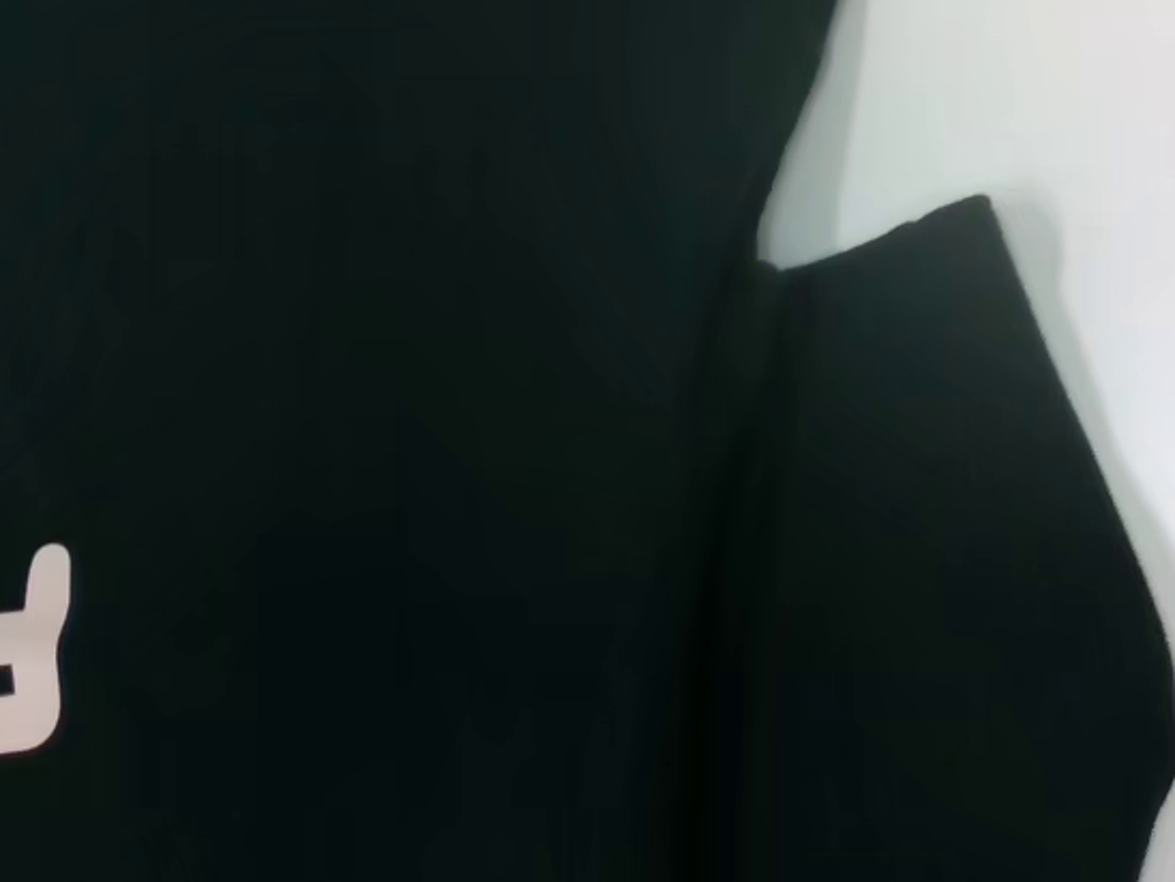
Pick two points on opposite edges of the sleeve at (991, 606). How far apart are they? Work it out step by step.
Physical size ≈ 6.4 cm
Edges: (738, 606), (1154, 606)
Size in the image = 1154 - 738 = 416 px
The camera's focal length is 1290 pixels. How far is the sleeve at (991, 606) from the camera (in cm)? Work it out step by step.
Distance from the camera = focal length * physical size / size in the image = 1290 * 6.4 / 416 = 19.8 cm
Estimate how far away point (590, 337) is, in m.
0.254
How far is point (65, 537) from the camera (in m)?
0.299
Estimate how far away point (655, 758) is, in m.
0.224
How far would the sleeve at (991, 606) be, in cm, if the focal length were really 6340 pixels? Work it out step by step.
Distance from the camera = focal length * physical size / size in the image = 6340 * 6.4 / 416 = 97.5 cm
